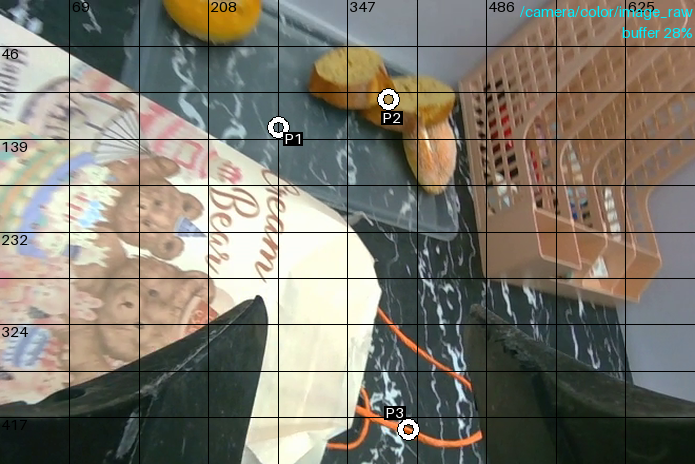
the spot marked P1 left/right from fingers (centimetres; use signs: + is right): -9.4
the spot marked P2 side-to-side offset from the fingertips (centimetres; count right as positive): +2.1
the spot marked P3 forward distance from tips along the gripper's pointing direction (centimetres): 7.7
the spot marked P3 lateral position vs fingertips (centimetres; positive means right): +4.0
